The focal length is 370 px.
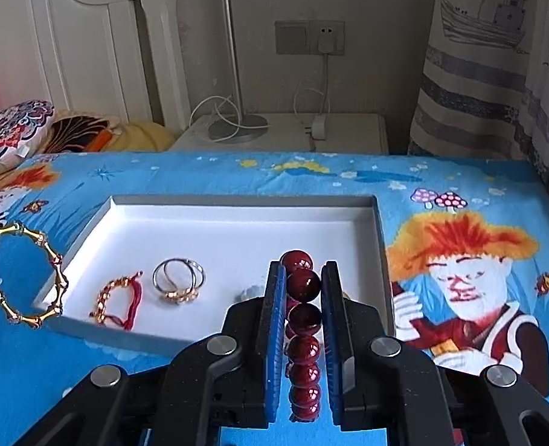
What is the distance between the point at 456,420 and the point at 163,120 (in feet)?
3.581

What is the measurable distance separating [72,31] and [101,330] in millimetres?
1011

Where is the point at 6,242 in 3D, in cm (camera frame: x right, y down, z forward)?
(-34.5, 3.4, 38.9)

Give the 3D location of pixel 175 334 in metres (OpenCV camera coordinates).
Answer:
(-0.079, 0.089, 0.281)

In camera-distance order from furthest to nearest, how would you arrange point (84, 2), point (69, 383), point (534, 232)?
point (84, 2)
point (534, 232)
point (69, 383)

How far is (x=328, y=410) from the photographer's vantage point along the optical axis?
0.733ft

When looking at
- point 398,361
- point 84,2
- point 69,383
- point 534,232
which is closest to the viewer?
point 398,361

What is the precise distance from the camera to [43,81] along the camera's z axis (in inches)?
39.73

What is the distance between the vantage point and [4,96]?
107.5 cm

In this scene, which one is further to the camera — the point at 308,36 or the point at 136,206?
the point at 308,36

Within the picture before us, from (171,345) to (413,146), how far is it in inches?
22.79

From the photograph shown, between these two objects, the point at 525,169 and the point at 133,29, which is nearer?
the point at 525,169

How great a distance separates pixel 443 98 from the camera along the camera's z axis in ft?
1.871

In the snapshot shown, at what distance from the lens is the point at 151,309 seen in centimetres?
30.1

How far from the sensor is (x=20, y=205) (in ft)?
1.467

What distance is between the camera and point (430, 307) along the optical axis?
0.905 feet

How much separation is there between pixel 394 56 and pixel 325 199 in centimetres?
64.9

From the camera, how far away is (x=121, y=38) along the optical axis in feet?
2.878

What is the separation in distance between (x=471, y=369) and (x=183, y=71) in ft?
3.202

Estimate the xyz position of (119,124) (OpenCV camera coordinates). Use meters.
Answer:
(-0.457, -0.276, 0.997)

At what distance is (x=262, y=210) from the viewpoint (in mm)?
374

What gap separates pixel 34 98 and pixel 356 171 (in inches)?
46.61

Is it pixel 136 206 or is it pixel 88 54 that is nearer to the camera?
pixel 136 206
